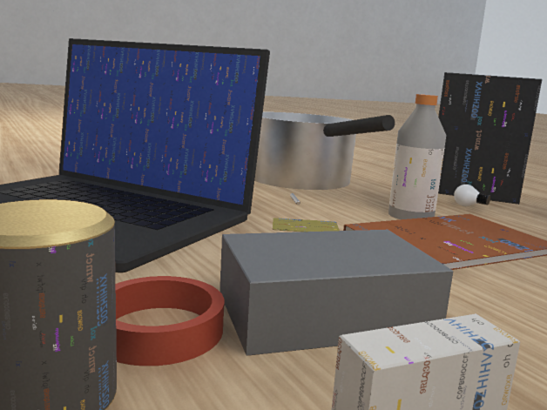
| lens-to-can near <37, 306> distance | 24.5 centimeters |
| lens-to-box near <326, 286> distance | 35.7 centimeters |
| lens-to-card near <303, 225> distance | 66.9 centimeters |
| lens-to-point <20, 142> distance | 117.1 centimeters |
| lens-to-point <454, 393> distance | 21.0 centimeters |
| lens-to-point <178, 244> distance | 54.7 centimeters |
